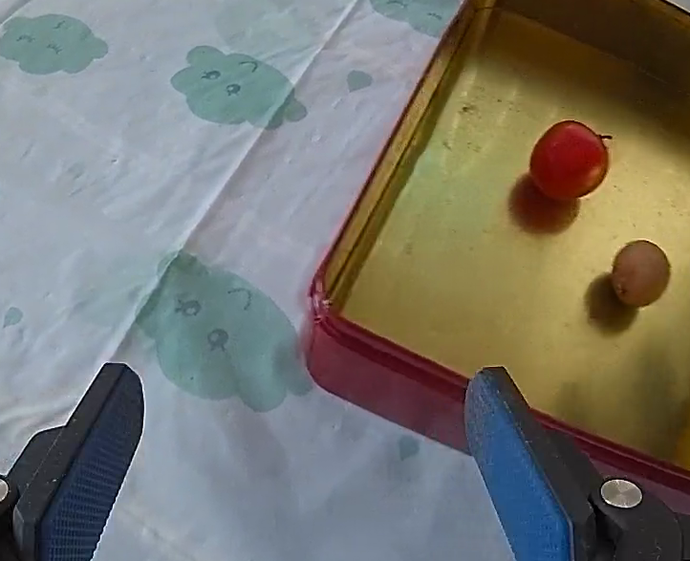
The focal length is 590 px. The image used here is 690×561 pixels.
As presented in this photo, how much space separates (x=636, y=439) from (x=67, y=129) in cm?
26.2

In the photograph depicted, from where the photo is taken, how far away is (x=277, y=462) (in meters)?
0.18

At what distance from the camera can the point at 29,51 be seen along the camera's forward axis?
25.1cm

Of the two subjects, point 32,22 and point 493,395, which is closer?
point 493,395

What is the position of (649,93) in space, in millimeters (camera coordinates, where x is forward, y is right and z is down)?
(280, 169, -98)

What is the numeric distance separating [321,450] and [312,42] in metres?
0.19

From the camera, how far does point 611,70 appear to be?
11.08 inches

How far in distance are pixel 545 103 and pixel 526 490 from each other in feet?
0.74

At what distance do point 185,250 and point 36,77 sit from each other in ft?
0.42

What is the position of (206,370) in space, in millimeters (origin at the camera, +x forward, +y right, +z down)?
(189, -45, 30)

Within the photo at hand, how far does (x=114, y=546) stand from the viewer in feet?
0.52

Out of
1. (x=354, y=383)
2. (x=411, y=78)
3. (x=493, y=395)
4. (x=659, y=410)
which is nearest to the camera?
(x=493, y=395)

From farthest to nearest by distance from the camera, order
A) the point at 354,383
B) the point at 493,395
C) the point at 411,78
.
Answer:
1. the point at 411,78
2. the point at 354,383
3. the point at 493,395

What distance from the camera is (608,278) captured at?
22.2cm

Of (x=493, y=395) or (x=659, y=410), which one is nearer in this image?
(x=493, y=395)

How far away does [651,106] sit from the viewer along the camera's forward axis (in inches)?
10.88

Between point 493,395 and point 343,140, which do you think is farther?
point 343,140

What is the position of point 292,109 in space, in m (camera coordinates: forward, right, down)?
(0.247, -0.022, -0.074)

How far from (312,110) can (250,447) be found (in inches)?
5.73

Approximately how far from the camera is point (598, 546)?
0.07 meters

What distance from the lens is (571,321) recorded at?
212mm

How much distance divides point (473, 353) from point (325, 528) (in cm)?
7.8

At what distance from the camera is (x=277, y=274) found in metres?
0.21
